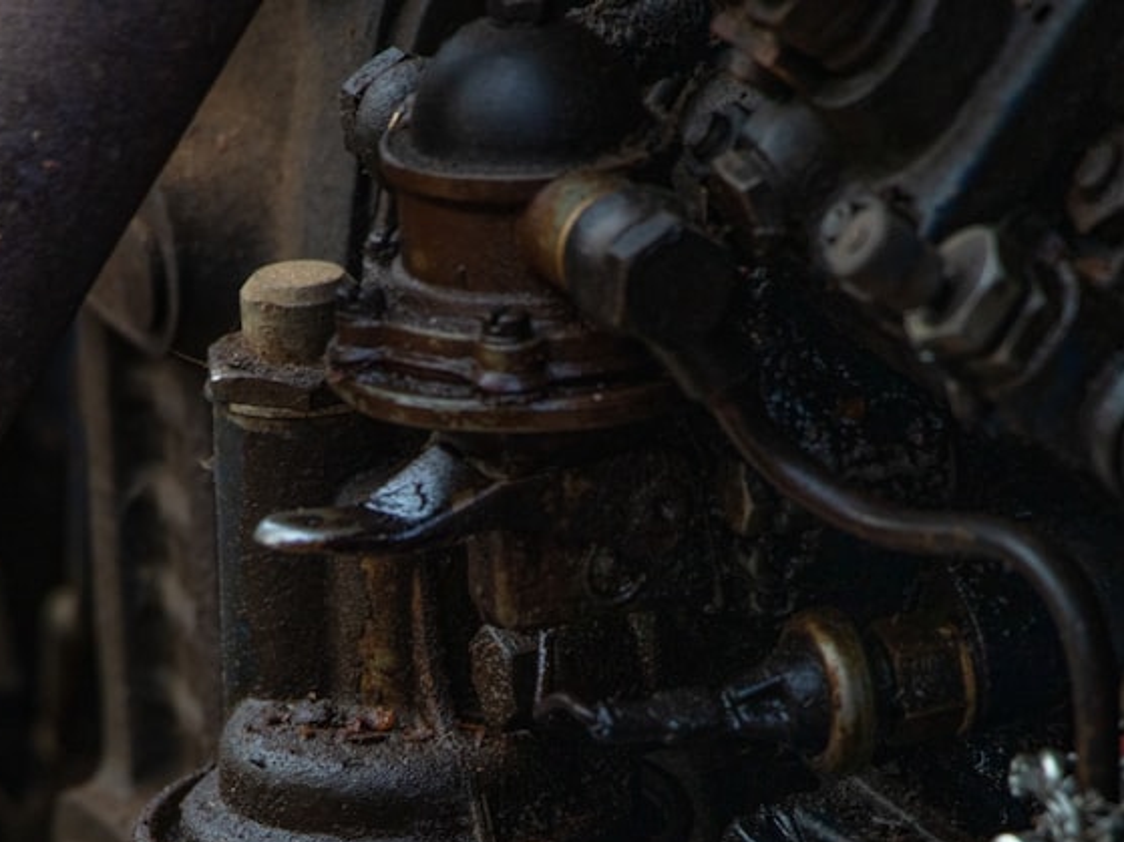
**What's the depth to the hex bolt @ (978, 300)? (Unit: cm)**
Somewhere near 68.4 cm.

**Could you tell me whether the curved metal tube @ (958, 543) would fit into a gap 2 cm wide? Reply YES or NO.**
YES

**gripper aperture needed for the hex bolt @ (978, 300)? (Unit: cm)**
Roughly 2.3 cm.

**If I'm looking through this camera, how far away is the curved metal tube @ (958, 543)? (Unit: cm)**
71.5 cm, roughly.

